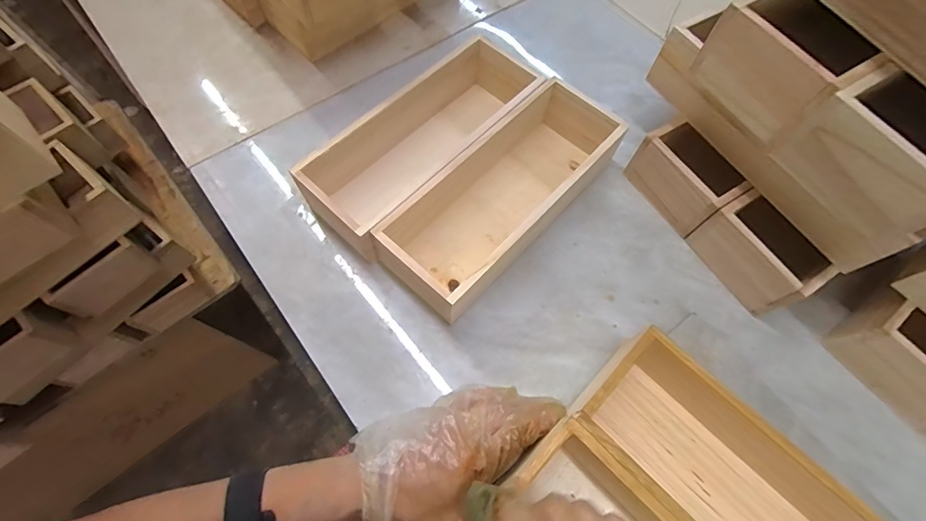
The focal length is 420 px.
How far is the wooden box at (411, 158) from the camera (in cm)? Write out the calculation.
Edges: (492, 45), (325, 223)
Actual span ≈ 26.4 cm
Apparent span = √((492 − 325)² + (223 − 45)²) = 244 px
Depth = focal length × actual span ÷ apparent span = 420 × 26.4 ÷ 244 = 45.4 cm
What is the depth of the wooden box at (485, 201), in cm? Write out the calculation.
Edges: (407, 287), (593, 101)
Actual span ≈ 26.6 cm
Apparent span = √((593 − 407)² + (287 − 101)²) = 263 px
Depth = focal length × actual span ÷ apparent span = 420 × 26.6 ÷ 263 = 42.5 cm
